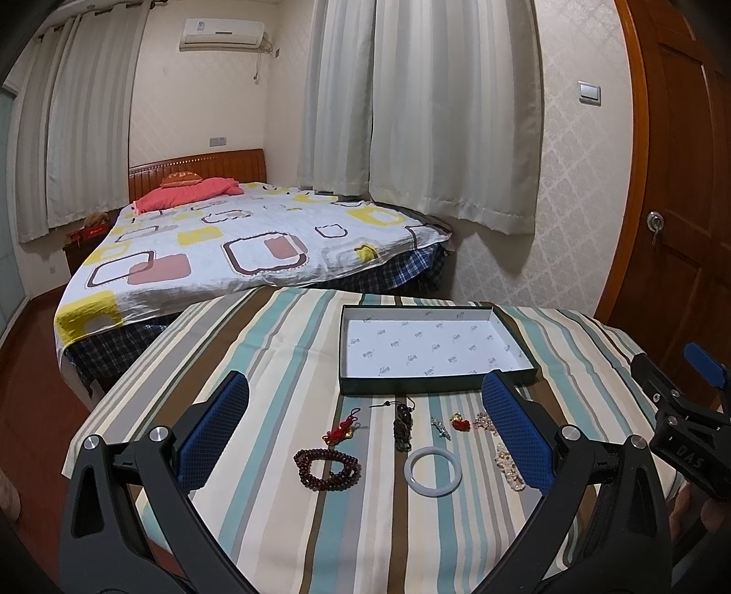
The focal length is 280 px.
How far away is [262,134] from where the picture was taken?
241.7 cm

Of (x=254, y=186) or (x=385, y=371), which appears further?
(x=254, y=186)

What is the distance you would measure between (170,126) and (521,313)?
2.897 m

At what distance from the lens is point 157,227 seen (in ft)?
3.524

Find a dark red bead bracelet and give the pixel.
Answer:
(327, 468)

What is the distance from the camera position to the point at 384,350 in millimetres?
493

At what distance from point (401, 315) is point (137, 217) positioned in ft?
6.287

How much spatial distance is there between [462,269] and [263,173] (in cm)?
225.8

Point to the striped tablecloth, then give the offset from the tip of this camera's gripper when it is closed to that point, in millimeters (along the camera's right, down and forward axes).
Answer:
(283, 347), offset (-144, 57, 347)

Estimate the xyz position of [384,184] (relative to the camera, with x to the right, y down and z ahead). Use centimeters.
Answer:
(9.3, -55.1, 133.6)

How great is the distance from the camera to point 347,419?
33.4 centimetres

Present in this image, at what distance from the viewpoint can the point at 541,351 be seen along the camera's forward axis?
1.611 feet

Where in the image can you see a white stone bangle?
(432,470)

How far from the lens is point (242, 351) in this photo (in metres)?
0.456

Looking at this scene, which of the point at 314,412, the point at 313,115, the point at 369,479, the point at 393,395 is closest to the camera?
the point at 369,479

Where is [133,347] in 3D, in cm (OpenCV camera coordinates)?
(-58.7, 13.1, 52.2)

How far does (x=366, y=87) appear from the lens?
3.933 feet

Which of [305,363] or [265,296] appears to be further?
[265,296]

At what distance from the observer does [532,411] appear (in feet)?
0.253

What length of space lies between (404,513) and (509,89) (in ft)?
3.750

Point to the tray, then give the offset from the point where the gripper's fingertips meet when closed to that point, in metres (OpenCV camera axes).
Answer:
(436, 389), offset (0.105, 0.106, 0.266)
